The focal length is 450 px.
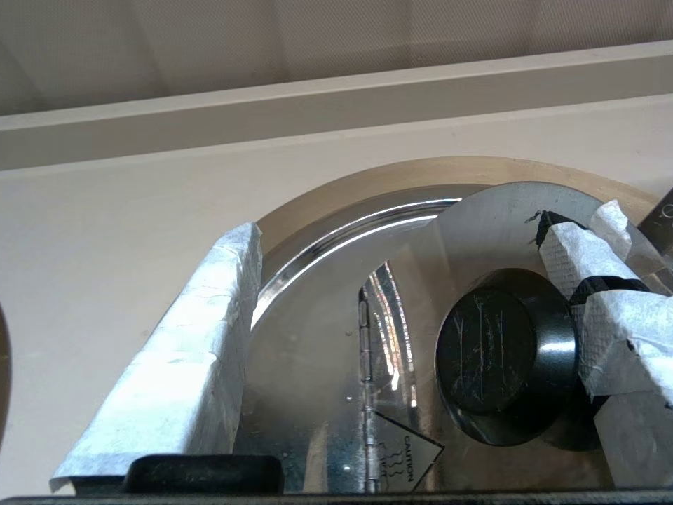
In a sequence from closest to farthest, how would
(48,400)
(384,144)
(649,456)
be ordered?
(649,456)
(48,400)
(384,144)

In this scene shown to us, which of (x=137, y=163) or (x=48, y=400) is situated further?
(x=137, y=163)

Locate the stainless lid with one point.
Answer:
(326, 337)

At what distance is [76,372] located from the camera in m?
0.187

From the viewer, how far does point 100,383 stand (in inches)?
7.18

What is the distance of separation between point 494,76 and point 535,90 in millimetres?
26

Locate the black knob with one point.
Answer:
(498, 353)

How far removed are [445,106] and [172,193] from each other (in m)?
0.155

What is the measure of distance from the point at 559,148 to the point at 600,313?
17.7 centimetres

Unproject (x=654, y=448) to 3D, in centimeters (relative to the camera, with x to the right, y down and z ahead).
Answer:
(4.7, 2.9, 6.3)

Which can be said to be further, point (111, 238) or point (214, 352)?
point (111, 238)

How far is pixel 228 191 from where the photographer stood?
0.238 meters

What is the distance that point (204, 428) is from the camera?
2.72 inches

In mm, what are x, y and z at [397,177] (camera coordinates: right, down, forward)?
(30, -37, 220)

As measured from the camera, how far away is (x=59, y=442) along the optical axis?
170mm

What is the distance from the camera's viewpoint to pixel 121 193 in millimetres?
245

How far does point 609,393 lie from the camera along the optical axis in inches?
2.99

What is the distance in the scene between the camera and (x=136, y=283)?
20.9 centimetres

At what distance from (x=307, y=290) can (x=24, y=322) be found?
12.7 centimetres
